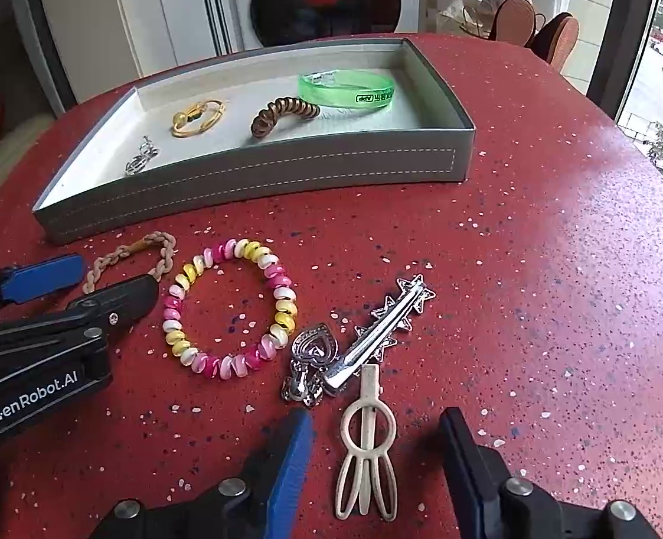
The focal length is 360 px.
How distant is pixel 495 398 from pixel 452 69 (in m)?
0.344

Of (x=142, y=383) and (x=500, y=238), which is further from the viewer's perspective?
(x=500, y=238)

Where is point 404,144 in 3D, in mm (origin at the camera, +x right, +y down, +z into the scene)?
(36, -66, 180)

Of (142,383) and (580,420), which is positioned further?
(142,383)

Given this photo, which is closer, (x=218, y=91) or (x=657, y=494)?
(x=657, y=494)

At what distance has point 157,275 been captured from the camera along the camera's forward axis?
0.568 feet

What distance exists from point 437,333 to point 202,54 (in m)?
1.373

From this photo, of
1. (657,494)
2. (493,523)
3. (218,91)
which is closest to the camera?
(493,523)

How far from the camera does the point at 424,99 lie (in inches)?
10.18

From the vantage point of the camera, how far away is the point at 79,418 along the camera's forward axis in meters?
0.132

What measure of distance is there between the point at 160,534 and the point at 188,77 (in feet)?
1.274

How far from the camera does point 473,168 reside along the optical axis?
0.210 meters

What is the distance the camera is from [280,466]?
0.263 feet

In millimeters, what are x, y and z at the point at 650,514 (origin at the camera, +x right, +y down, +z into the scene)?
(125, 92, 76)

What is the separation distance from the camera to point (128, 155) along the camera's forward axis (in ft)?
0.903

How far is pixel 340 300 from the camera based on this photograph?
0.156 metres

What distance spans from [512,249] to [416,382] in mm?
88

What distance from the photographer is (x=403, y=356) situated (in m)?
0.136

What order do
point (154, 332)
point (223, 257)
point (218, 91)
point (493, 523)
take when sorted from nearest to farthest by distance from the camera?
1. point (493, 523)
2. point (154, 332)
3. point (223, 257)
4. point (218, 91)

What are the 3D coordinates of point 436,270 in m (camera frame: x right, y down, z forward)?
(0.048, 0.000, 0.161)

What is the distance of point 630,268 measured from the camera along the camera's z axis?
152 mm

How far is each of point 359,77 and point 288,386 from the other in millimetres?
262

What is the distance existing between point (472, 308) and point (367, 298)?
46 millimetres
